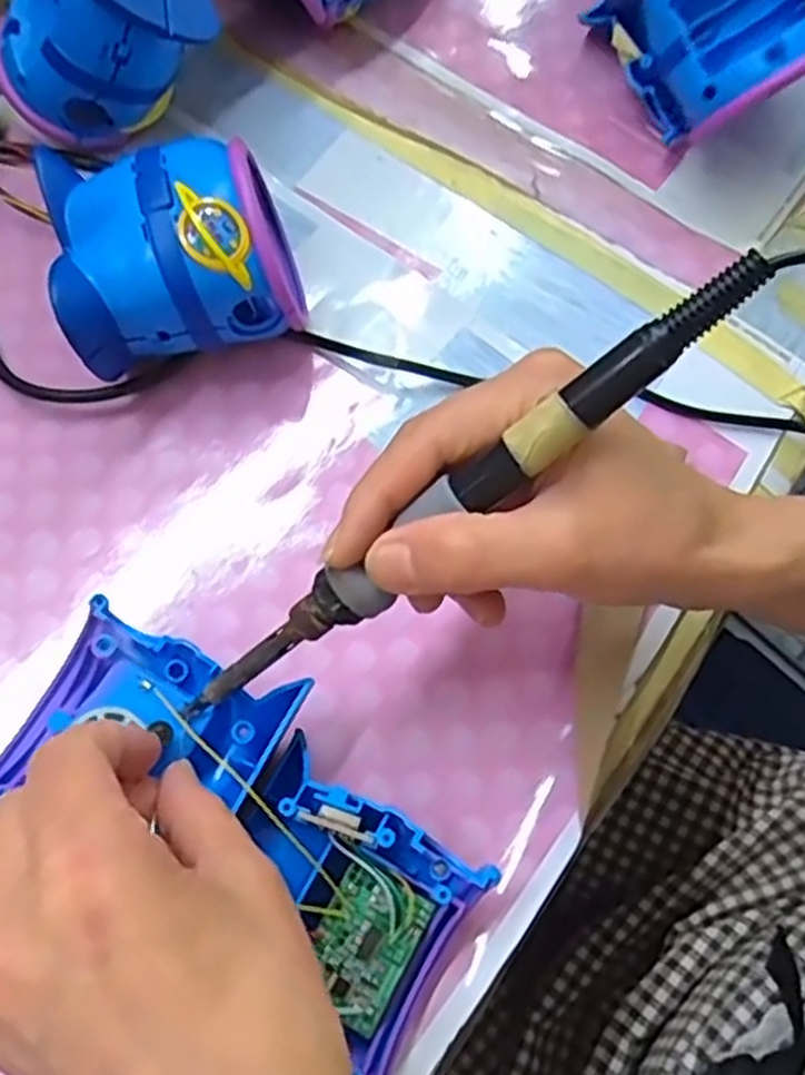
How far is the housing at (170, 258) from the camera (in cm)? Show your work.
Opposite edges: (47, 282), (301, 283)
Physical size across the line of sight ≈ 10.1 cm
Size in the image = √((301 - 47)² + (283 - 282)²) = 254 px
Focal length ≈ 860 px
Distance from the camera = focal length · physical size / size in the image = 860 · 10.1 / 254 = 34.2 cm
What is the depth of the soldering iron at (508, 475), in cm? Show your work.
Opposite edges: (184, 718), (777, 262)
Physical size across the line of sight ≈ 20.9 cm
Size in the image = √((777 - 184)² + (718 - 262)²) = 748 px
Distance from the camera = focal length · physical size / size in the image = 860 · 20.9 / 748 = 24.0 cm
